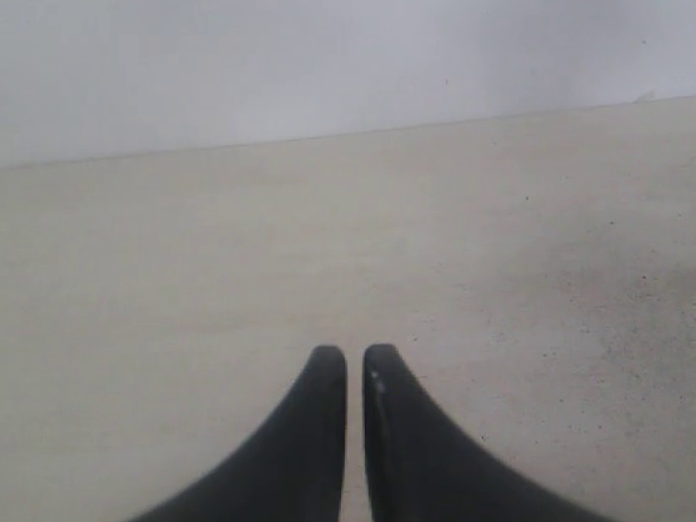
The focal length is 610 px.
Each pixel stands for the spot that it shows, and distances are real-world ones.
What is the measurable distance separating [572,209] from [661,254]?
7.7cm

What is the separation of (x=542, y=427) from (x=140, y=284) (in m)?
0.292

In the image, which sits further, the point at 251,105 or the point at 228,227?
the point at 251,105

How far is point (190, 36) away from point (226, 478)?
21.83 inches

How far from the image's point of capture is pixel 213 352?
38.5 cm

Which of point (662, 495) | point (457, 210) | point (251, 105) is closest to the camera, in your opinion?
point (662, 495)

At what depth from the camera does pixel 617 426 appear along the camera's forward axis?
1.024 feet

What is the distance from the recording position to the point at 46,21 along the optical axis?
550mm

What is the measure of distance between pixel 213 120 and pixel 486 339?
0.380m

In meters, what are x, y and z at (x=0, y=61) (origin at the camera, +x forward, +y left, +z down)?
(0.570, 0.318, -0.183)

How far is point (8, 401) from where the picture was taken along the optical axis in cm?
36.8

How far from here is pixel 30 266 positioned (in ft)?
1.593

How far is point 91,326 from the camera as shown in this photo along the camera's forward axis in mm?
418

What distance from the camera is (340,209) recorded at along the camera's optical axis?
0.511 m

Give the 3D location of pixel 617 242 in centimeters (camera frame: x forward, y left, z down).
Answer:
(43.6, -19.1, -1.3)

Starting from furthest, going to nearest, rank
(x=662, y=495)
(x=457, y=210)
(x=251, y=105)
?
(x=251, y=105), (x=457, y=210), (x=662, y=495)

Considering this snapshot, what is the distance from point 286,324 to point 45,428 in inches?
5.78

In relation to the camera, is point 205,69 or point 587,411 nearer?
point 587,411

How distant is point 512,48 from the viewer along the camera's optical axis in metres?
0.586

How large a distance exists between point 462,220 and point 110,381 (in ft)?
0.902

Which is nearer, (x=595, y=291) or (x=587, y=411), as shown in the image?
(x=587, y=411)

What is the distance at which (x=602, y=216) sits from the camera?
1.527 feet

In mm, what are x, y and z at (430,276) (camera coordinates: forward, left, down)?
(424, -57, 11)
